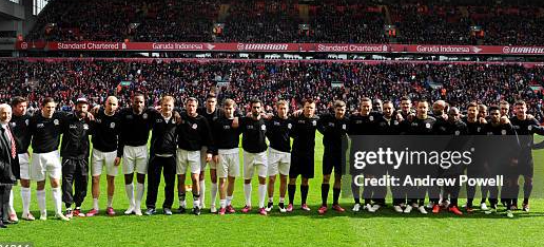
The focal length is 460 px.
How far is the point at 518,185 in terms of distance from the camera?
334 inches

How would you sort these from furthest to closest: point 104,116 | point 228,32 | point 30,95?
1. point 228,32
2. point 30,95
3. point 104,116

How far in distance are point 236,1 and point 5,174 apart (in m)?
44.6

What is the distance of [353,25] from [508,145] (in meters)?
40.0

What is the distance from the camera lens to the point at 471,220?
799 cm

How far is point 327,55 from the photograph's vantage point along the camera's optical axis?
145ft

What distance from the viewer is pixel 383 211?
28.1ft

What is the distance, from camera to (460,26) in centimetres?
4639

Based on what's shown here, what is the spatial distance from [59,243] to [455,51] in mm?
42477

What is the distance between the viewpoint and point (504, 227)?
7.52m

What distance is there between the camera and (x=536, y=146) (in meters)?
8.47

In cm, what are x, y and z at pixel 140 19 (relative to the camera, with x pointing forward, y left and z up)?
(4794, 1347, 1067)

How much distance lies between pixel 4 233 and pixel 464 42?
4448cm

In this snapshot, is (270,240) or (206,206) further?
(206,206)

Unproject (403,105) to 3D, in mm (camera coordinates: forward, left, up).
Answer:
(8454, -2407, 339)

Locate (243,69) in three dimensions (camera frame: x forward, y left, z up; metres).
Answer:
(42.52, 2.64, 4.97)

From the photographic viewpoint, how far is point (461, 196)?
8689mm

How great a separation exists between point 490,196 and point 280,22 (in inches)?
1606

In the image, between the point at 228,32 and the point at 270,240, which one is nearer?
the point at 270,240

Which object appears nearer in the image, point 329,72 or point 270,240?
point 270,240

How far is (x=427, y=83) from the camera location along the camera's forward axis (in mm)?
40689

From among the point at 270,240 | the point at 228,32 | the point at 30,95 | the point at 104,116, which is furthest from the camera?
the point at 228,32

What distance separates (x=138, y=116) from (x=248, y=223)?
266cm
